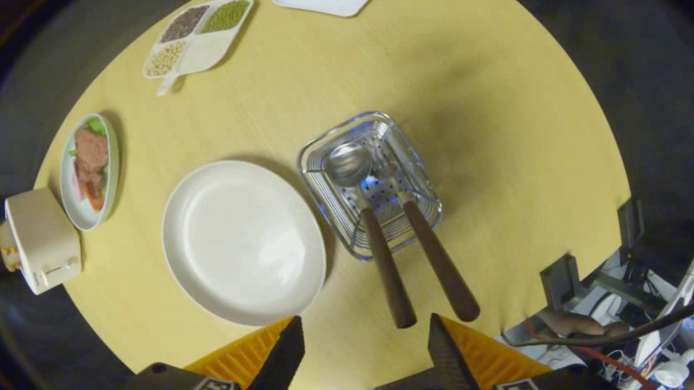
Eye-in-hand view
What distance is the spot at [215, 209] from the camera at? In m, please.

approx. 0.292 metres

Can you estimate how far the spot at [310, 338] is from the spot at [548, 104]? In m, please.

approx. 0.468 metres

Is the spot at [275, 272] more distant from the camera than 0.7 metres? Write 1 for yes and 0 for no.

0

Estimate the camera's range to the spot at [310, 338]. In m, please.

approx. 0.296 metres

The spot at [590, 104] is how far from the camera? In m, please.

approx. 0.258 metres

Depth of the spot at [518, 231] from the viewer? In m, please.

approx. 0.274 metres

